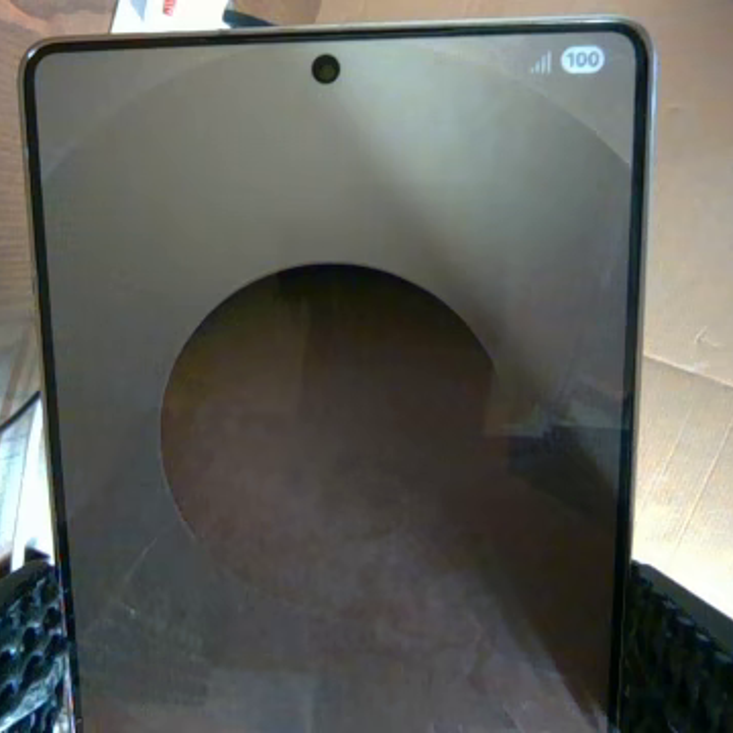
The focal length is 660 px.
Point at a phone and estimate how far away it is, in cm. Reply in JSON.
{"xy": [339, 200], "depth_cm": 8.4}
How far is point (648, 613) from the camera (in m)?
0.09
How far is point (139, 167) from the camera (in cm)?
8.4
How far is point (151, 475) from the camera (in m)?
0.09
